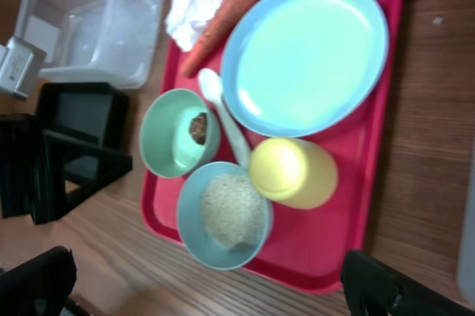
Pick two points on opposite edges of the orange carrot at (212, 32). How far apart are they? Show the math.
Physical span ≈ 2.8 cm
Edge pixels: (206, 26), (222, 40)
Span in the image = √((222 - 206)² + (40 - 26)²) = 21 px
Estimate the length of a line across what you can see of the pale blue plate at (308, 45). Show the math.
Physical span ≈ 18.3 cm
Edge pixels: (221, 68), (382, 68)
Span in the image = 382 - 221 = 161 px
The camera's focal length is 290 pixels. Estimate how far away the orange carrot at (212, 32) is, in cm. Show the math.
Distance = focal length · physical span / span in the image = 290 · 2.8 / 21 = 38.7 cm
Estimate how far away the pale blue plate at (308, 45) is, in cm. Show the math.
Distance = focal length · physical span / span in the image = 290 · 18.3 / 161 = 33.0 cm
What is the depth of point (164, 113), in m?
0.420
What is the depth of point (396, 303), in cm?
6.8
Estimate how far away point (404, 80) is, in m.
0.277
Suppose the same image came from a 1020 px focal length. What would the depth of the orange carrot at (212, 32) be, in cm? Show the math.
Distance = focal length · physical span / span in the image = 1020 · 2.8 / 21 = 136.0 cm
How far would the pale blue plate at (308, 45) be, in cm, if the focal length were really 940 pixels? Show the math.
Distance = focal length · physical span / span in the image = 940 · 18.3 / 161 = 106.8 cm
